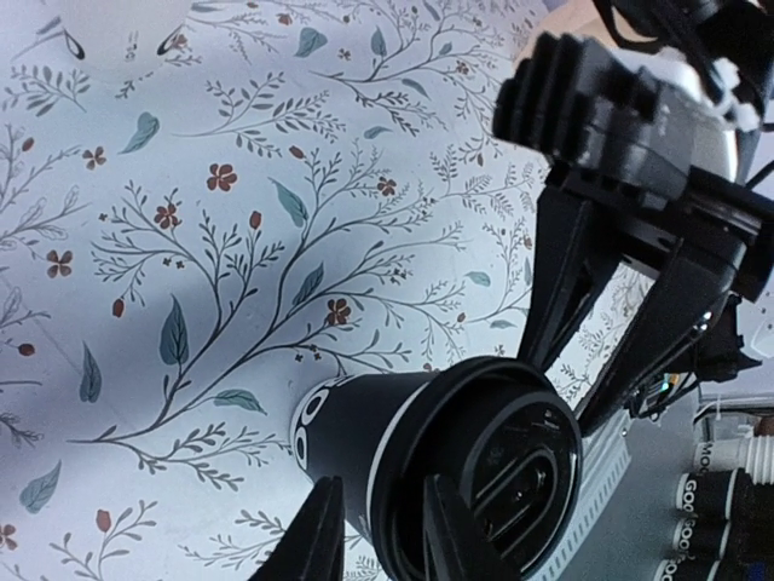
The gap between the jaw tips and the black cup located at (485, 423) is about 3 centimetres.
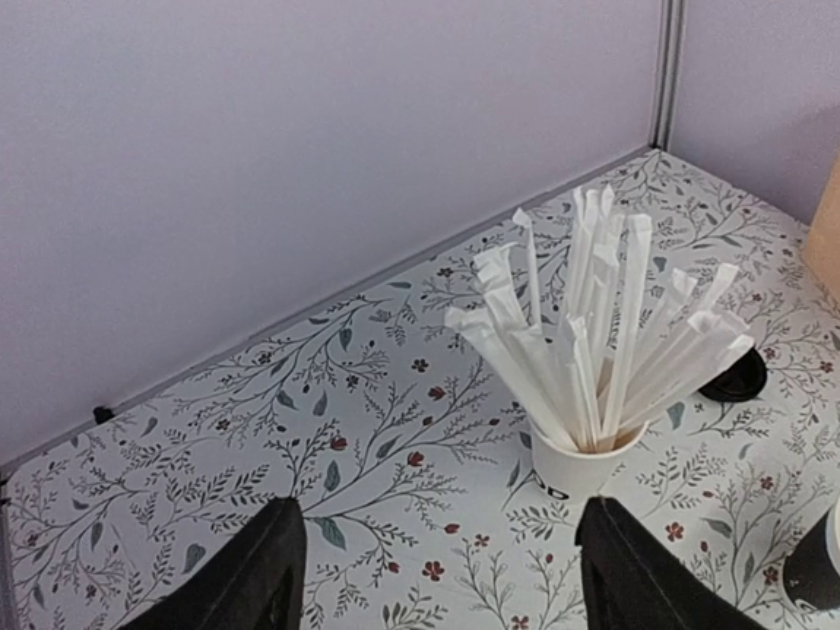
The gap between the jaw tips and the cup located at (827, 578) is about 32 centimetres.
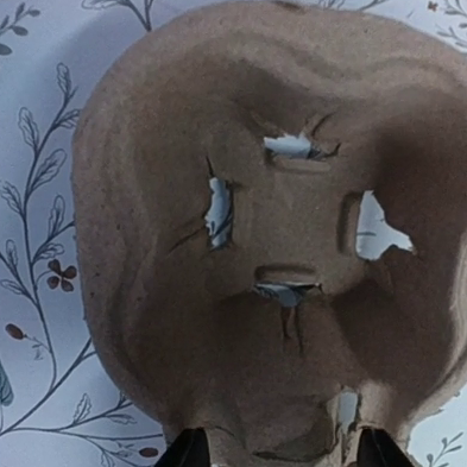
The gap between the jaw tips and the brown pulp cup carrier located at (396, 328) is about 5 centimetres.
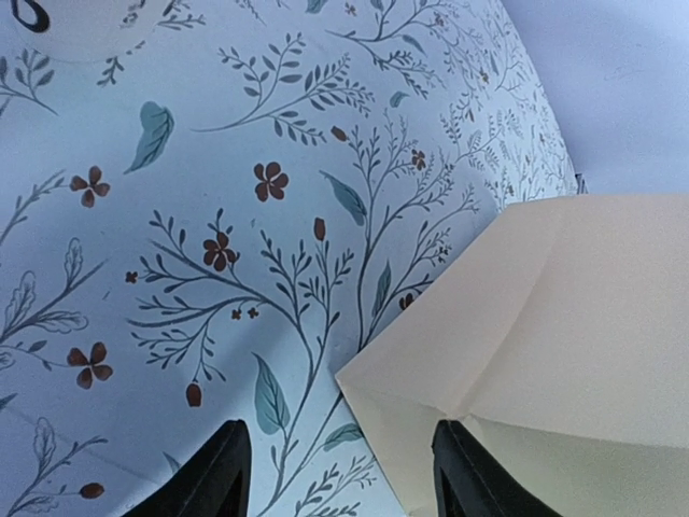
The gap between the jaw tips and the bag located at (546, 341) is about 8 centimetres.
